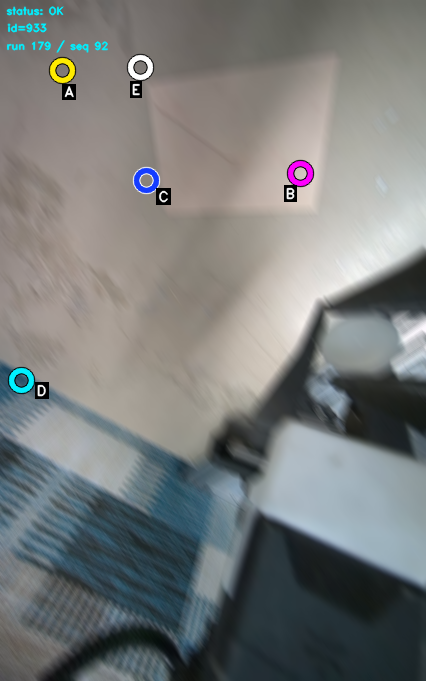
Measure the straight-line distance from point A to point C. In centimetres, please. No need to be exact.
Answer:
12
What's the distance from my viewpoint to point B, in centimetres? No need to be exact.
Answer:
24
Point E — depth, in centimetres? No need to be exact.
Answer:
23
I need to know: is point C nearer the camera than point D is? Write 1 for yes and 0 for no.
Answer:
1
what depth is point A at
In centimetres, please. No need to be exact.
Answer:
24
